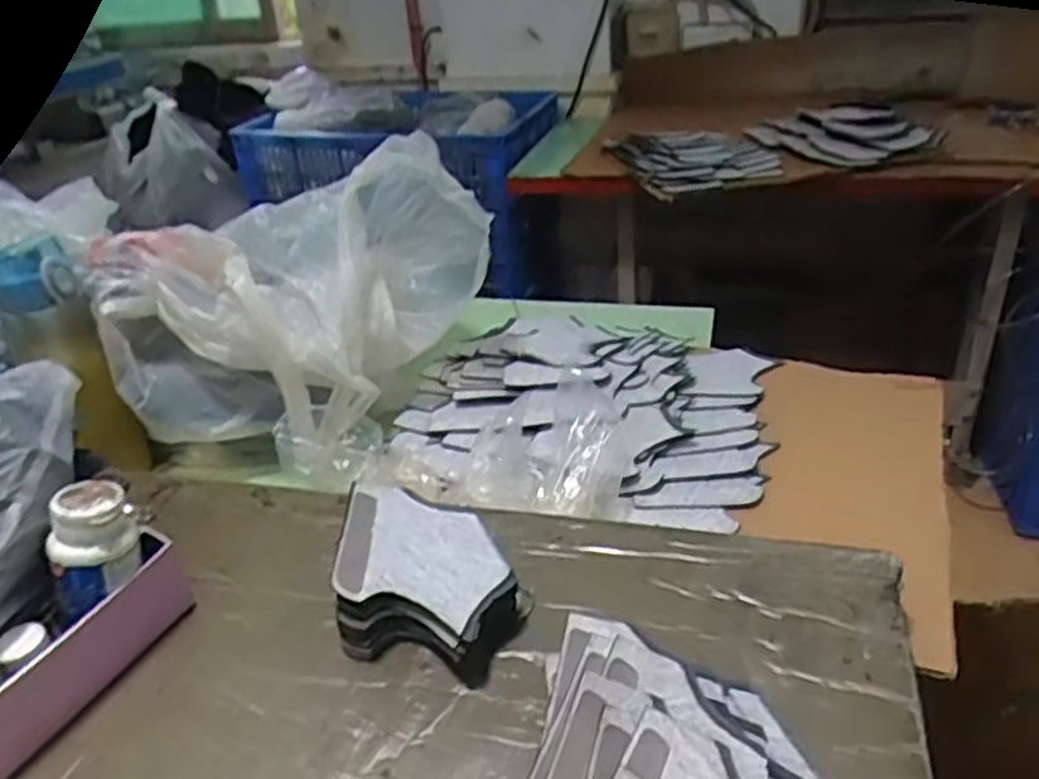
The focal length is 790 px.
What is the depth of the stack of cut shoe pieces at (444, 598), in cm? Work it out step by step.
Edge pixels: (333, 564), (531, 610)
Physical size ≈ 13.5 cm
Apparent size = √((531 - 333)² + (610 - 564)²) = 203 px
Distance = focal length × physical size / apparent size = 790 × 13.5 / 203 = 52.5 cm
